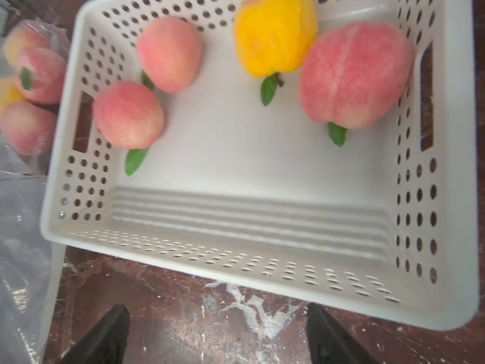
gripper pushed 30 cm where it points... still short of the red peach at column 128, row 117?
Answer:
No.
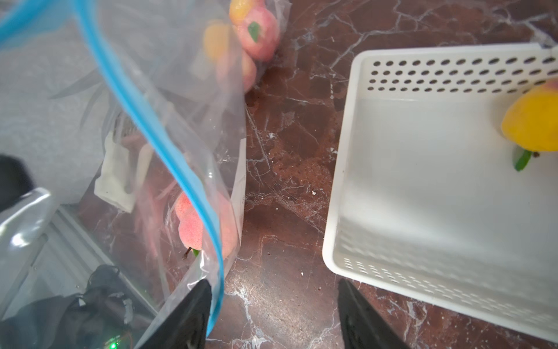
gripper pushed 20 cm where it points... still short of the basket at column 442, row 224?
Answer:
No.
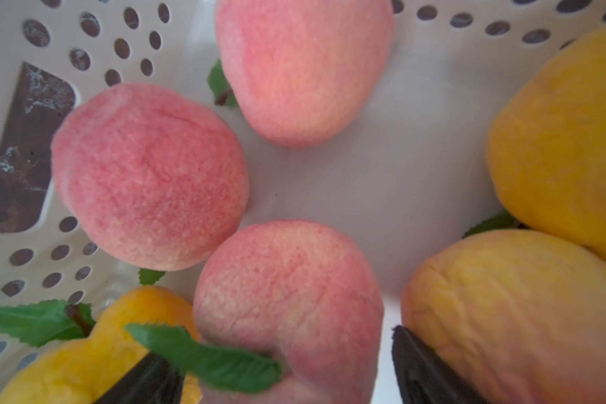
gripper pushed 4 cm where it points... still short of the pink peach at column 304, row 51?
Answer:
No.
